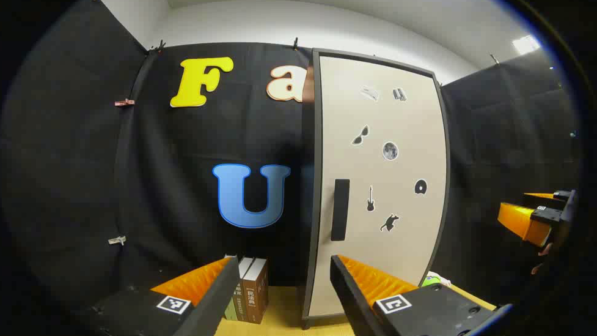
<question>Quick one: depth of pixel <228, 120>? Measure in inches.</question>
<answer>31.1 in</answer>
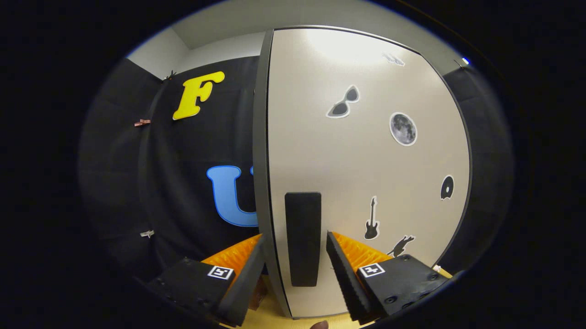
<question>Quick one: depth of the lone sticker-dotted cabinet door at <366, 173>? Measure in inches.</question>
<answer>5.5 in</answer>
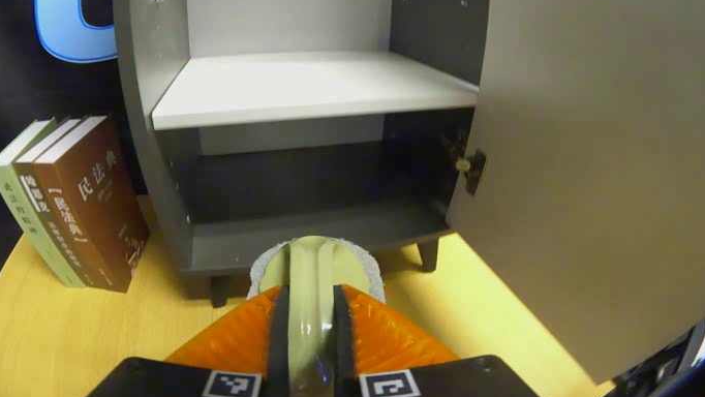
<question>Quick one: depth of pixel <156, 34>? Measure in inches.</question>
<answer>9.5 in</answer>
